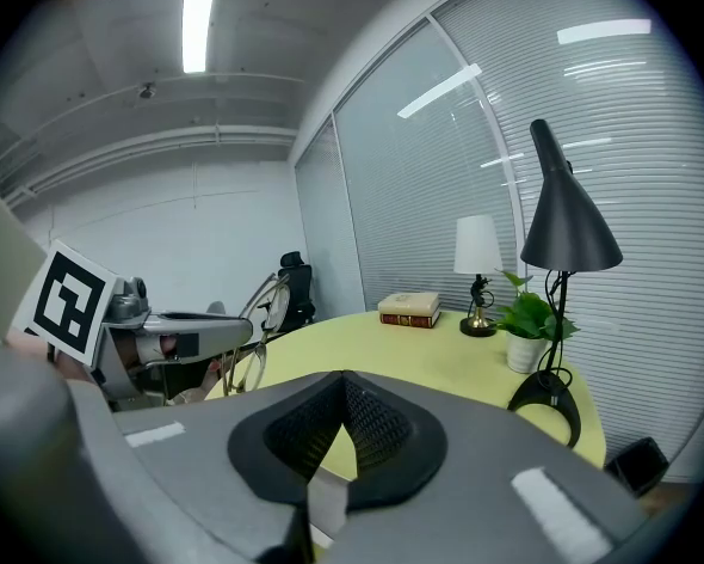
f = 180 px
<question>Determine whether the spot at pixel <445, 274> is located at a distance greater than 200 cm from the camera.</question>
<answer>nope</answer>
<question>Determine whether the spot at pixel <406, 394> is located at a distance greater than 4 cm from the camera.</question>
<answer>yep</answer>
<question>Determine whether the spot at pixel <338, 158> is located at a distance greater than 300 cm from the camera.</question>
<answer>nope</answer>
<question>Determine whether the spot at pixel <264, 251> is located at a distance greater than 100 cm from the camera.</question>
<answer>yep</answer>
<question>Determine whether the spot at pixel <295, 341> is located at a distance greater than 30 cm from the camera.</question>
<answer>yep</answer>
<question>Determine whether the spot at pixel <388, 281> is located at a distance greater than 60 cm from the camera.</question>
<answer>yep</answer>
